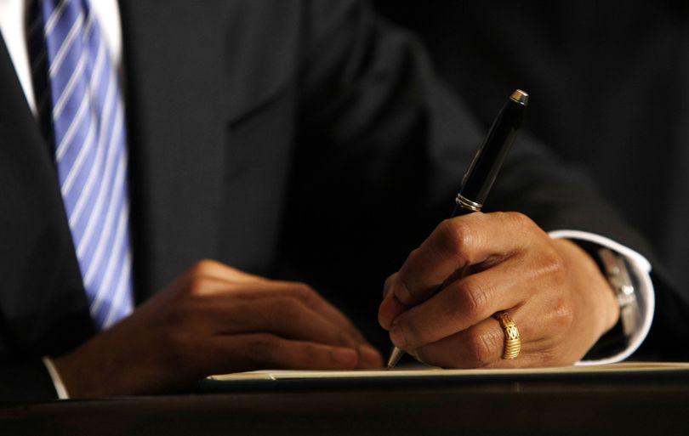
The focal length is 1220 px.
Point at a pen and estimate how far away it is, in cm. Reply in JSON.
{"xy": [484, 168], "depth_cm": 50.8}
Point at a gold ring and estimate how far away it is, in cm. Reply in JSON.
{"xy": [509, 336], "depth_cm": 50.5}
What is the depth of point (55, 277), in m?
0.629
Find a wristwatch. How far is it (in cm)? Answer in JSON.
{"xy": [622, 289], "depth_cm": 62.9}
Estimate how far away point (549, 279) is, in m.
0.529
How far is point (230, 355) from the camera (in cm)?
56.2
